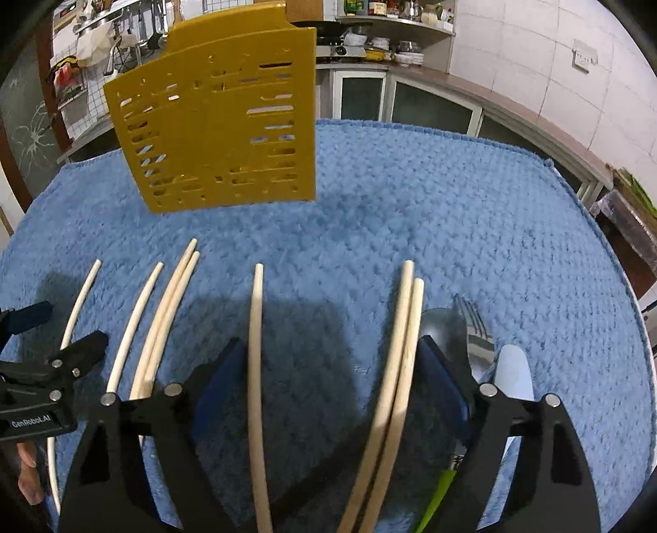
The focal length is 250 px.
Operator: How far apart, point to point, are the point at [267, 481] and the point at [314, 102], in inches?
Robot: I'd say 8.1 in.
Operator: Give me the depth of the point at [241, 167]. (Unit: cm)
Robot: The depth is 16.3 cm.
